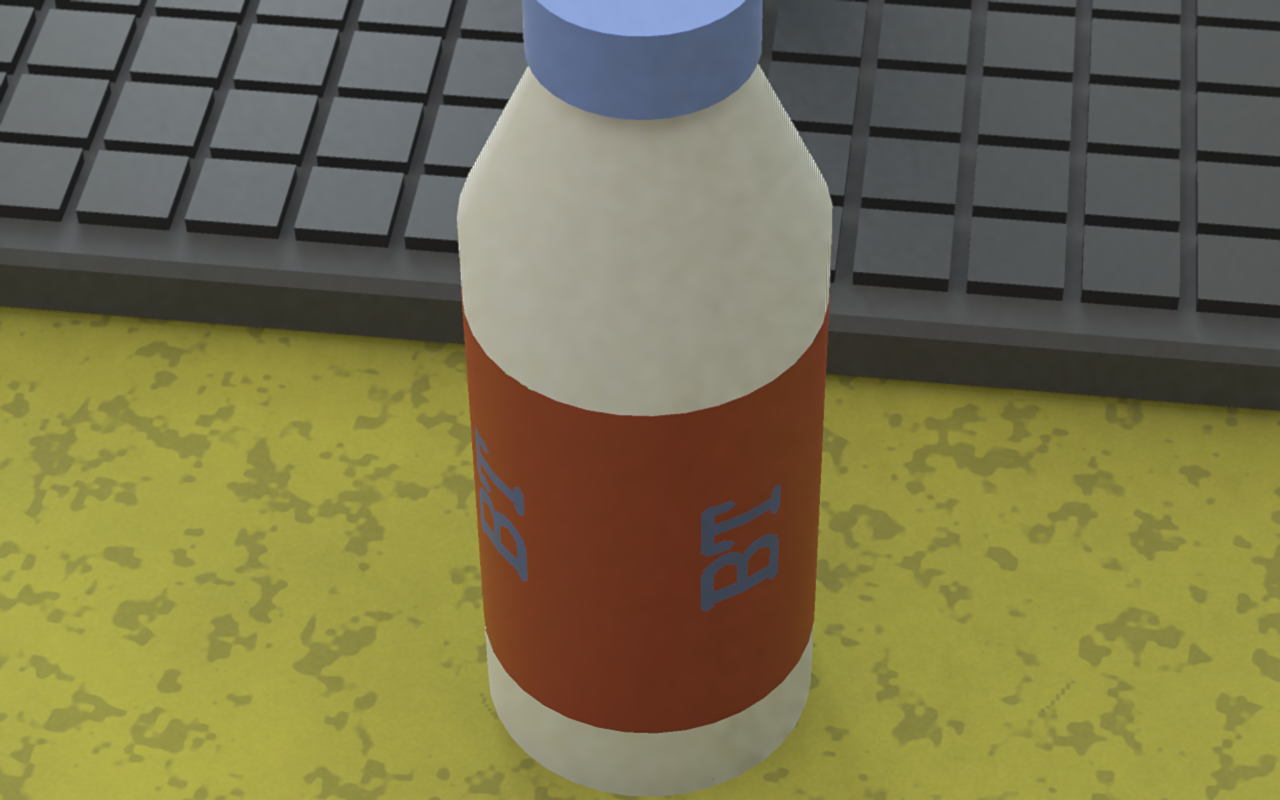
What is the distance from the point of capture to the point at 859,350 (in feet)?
1.677

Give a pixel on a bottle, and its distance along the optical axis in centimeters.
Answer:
(646, 395), 39.6 centimeters

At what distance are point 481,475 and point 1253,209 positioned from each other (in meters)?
0.162

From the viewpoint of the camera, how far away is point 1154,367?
505 mm

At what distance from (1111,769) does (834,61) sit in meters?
0.154

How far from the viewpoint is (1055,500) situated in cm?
49.8

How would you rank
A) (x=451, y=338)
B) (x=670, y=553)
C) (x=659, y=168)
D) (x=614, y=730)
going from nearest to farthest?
(x=659, y=168), (x=670, y=553), (x=614, y=730), (x=451, y=338)

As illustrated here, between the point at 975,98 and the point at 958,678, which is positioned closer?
the point at 958,678

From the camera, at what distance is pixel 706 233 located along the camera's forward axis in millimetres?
386

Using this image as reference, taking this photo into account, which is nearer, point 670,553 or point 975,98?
point 670,553

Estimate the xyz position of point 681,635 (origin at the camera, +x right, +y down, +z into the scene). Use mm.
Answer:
(6, 33, 430)

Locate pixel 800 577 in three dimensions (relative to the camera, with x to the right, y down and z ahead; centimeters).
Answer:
(2.3, 2.5, 44.0)

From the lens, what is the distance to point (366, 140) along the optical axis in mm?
537

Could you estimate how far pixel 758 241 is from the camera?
0.390 m

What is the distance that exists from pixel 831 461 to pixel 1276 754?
0.291ft

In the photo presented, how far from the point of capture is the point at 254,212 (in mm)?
524

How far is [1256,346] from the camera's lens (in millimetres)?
502

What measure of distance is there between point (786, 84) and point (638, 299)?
0.548 ft
